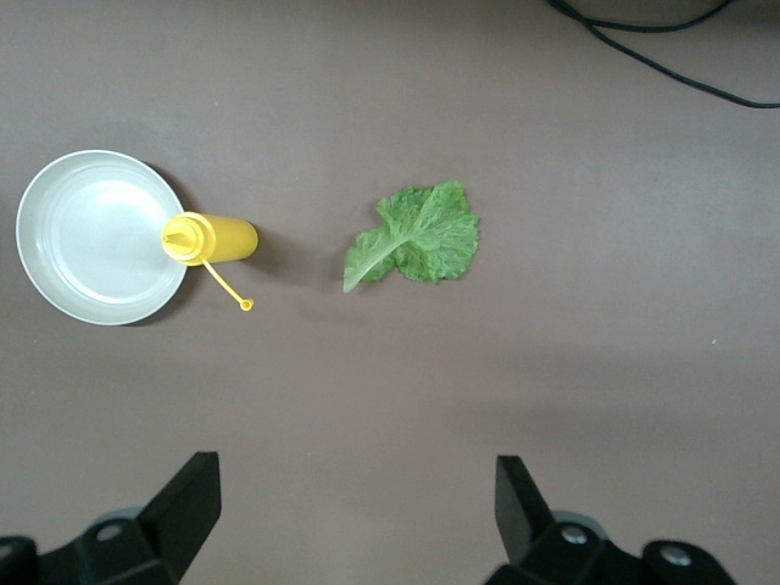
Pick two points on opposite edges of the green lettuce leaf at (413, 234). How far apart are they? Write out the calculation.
Actual size ≈ 14.1 cm
Opposite edges: (355, 241), (477, 228)
Apparent size = √((477 − 355)² + (241 − 228)²) = 123 px
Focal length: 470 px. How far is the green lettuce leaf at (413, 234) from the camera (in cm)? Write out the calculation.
Depth = focal length × actual size / apparent size = 470 × 14.1 / 123 = 53.9 cm
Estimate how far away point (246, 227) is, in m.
0.52
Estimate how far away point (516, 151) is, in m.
0.54
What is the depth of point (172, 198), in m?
0.53
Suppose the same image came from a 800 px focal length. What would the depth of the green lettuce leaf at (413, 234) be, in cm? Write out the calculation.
Depth = focal length × actual size / apparent size = 800 × 14.1 / 123 = 91.7 cm
